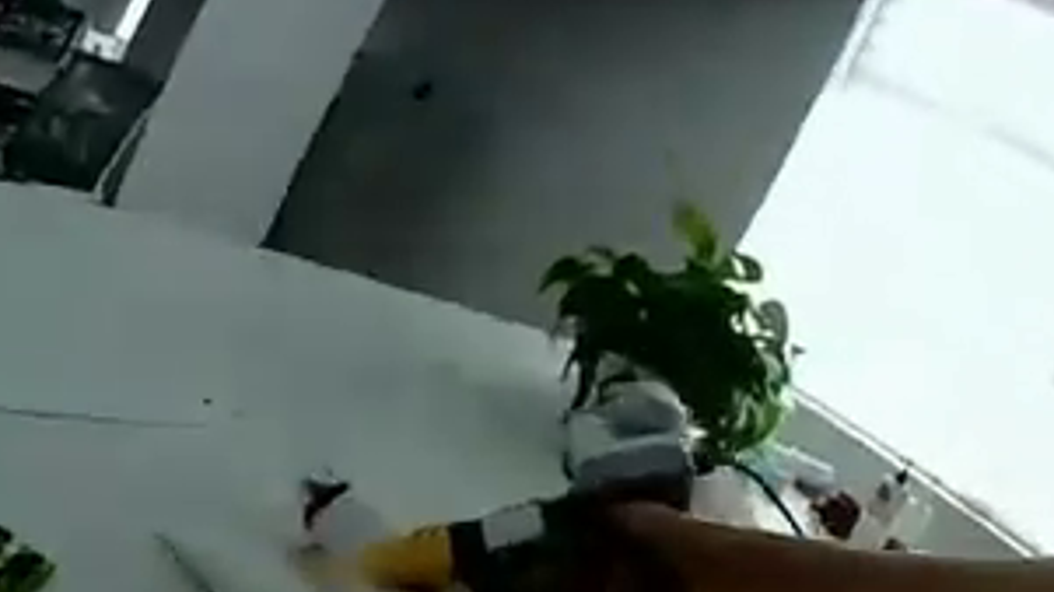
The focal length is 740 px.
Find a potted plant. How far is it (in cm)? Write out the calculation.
Position in the image: (688, 324)
Edges: (633, 253), (721, 459)
Apparent size = √((721 - 633)² + (459 - 253)²) = 224 px
Actual size ≈ 33.1 cm
Distance from the camera = focal length × actual size / apparent size = 740 × 33.1 / 224 = 109.3 cm
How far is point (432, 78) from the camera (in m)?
3.395
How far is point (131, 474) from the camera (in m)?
0.412
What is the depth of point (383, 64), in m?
3.596
